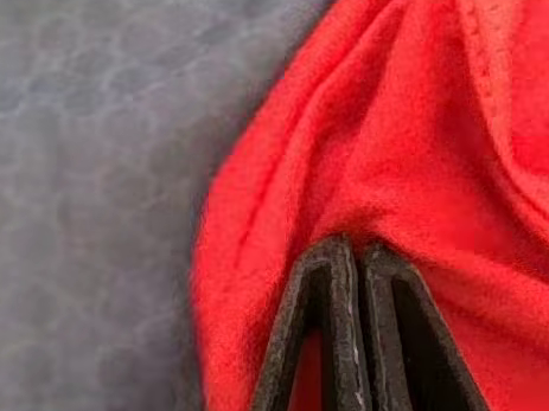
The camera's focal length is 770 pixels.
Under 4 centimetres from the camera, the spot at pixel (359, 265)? no
